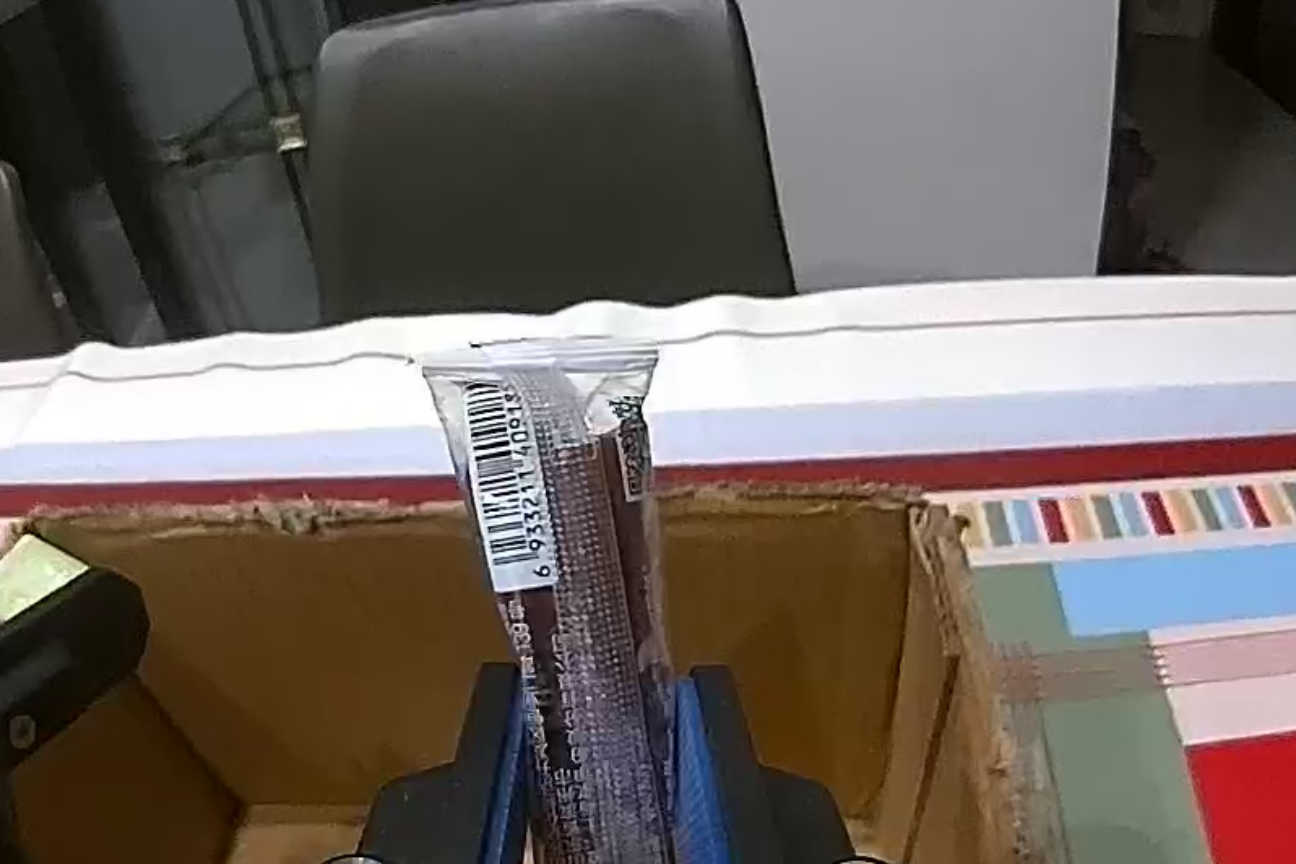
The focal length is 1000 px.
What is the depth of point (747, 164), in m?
0.75
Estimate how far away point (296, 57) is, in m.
1.37
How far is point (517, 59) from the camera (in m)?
0.76
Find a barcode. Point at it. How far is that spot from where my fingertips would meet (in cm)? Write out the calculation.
Where the fingertips would meet: pixel (610, 698), depth ≈ 12.9 cm
Barcode: pixel (509, 496), depth ≈ 10.9 cm
Forward = object depth − fingertip depth = 10.9 − 12.9 = -2.0 cm
Right of the fingertips ≈ -1.1 cm
Down from the fingertips ≈ -2.8 cm
Straight-line distance = √(forward² + right² + down²) = √((-2.0)² + (-1.1)² + (-2.8)²) = 3.6 cm
